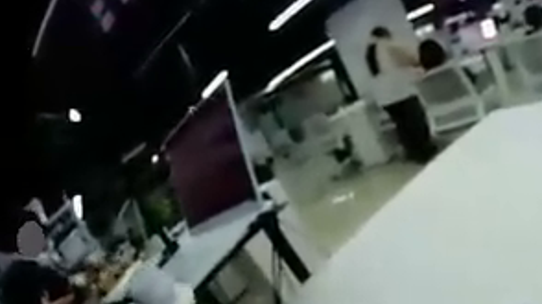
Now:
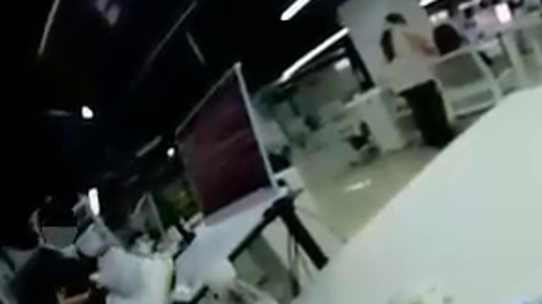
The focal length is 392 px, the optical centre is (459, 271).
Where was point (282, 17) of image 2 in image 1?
[270, 27]
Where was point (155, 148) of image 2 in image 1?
[140, 154]
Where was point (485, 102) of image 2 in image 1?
[468, 117]
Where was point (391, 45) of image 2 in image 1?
[376, 59]
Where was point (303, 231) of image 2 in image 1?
[286, 245]
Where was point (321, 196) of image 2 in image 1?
[305, 209]
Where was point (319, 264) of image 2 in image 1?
[302, 278]
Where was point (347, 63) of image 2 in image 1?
[332, 75]
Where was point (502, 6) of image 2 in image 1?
[487, 21]
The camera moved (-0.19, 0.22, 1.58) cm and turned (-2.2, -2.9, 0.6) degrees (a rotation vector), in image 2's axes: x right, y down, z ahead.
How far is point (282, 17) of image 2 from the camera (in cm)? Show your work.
In image 1: (270, 27)
Lens distortion: too large to triangulate
Depth by eye: about 365.4 cm
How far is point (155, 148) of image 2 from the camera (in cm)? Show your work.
In image 1: (140, 154)
Lens distortion: too large to triangulate
Depth by eye: about 355.1 cm
